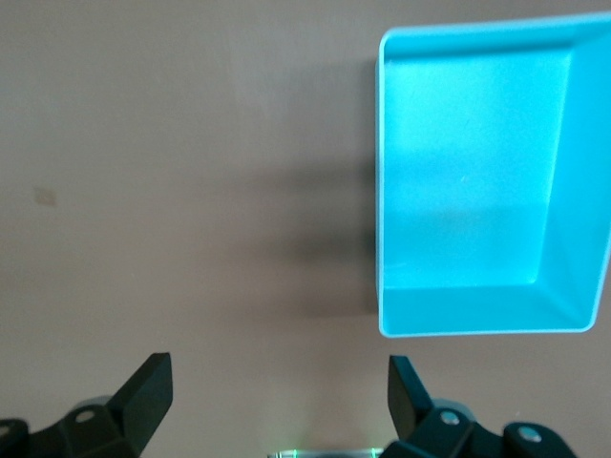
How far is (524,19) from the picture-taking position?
40.6 cm

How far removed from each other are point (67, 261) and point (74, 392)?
235 millimetres

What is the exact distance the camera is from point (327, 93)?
1.442 feet

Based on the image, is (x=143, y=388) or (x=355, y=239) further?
(x=355, y=239)

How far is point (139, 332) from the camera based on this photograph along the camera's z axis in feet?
1.82

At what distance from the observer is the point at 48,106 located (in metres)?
0.46

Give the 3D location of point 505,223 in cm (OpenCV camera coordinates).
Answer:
(25.8, -0.9, 47.9)

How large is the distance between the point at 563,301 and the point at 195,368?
1.706 feet

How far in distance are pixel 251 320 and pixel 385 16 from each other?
16.85 inches

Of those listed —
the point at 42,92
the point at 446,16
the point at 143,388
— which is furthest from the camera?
the point at 42,92

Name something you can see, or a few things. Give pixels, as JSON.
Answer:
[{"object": "box", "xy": [382, 191]}]

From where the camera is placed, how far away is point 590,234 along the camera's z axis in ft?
1.33

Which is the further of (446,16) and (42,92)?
(42,92)

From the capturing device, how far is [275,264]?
1.679 ft

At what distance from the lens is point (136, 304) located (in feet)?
1.77

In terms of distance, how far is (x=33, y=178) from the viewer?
48.8 cm

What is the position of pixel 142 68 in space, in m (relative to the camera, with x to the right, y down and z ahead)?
(-0.198, -0.195, 0.439)

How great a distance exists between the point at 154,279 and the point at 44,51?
31.3 cm
